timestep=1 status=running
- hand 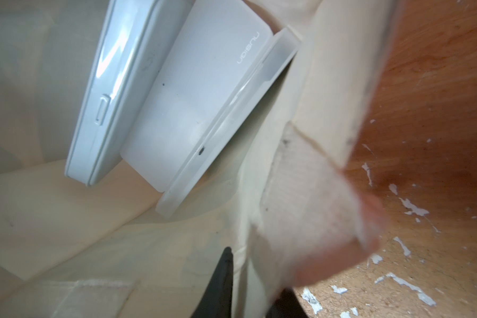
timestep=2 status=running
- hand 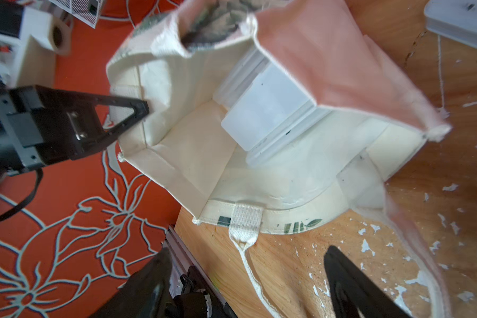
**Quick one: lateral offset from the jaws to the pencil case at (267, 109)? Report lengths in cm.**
2.3 right

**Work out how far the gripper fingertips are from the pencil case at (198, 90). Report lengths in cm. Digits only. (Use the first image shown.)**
14.0

